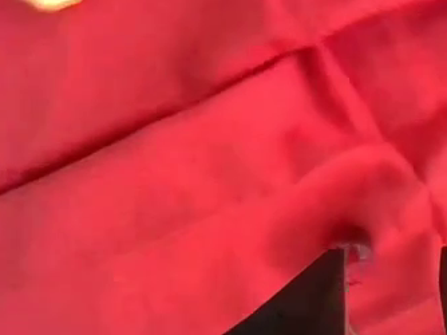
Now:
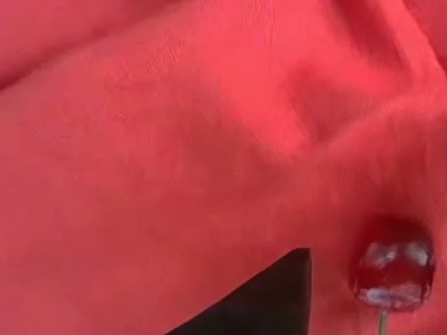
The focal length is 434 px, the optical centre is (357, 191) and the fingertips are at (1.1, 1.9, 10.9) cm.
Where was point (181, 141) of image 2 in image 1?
[213, 178]
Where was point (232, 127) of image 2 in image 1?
[245, 170]
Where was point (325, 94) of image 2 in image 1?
[303, 148]
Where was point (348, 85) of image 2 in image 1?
[318, 142]
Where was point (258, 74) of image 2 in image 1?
[262, 137]
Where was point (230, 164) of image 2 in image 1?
[243, 192]
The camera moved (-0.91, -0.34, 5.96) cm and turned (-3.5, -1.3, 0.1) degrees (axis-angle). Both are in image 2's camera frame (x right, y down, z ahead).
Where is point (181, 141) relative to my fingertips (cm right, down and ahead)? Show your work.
Same point in image 1: (213, 178)
Lens distortion: small
With the camera's turn undone = (213, 178) rotated by (3.5, 1.3, -0.1) degrees = (223, 152)
Shift in x = 223 - 181 = 42 px
Pixels from centre = 223 - 357 = -134 px
Depth = (focal length · move right - pixels from centre · move ahead) / shift = (434 · (-0.91) - (-134) · 5.96) / 42 = (-394.94 - (-798.64)) / 42 = 403.7 / 42 = 9.6 cm
Right of the camera = (x - centre x) · depth / focal length = (181 - 357) · 9.6 / 434 = -3.9 cm
Down from the camera = (y - centre y) · depth / focal length = (141 - 191) · 9.6 / 434 = -1.1 cm
From the fingertips = (right, down, depth) - fingertips = (-3.9, -1.1, 9.6) - (1.1, 1.9, 10.9) = (-5.0, -3.0, -1.3) cm
Between the fingers? no
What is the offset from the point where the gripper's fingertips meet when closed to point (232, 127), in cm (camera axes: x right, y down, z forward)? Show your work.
Same point in image 1: (245, 170)
Lens distortion: small
With the camera's turn undone = (245, 170) rotated by (3.5, 1.3, -0.1) degrees = (255, 144)
Shift in x = 255 - 232 = 23 px
Pixels from centre = 255 - 357 = -102 px
Depth = (focal length · move right - pixels from centre · move ahead) / shift = (434 · (-0.91) - (-102) · 5.96) / 23 = (-394.94 - (-607.92)) / 23 = 212.98 / 23 = 9.3 cm
Right of the camera = (x - centre x) · depth / focal length = (232 - 357) · 9.3 / 434 = -2.7 cm
Down from the camera = (y - centre y) · depth / focal length = (127 - 191) · 9.3 / 434 = -1.4 cm
From the fingertips = (right, down, depth) - fingertips = (-2.7, -1.4, 9.3) - (1.1, 1.9, 10.9) = (-3.8, -3.3, -1.6) cm
Between the fingers? no
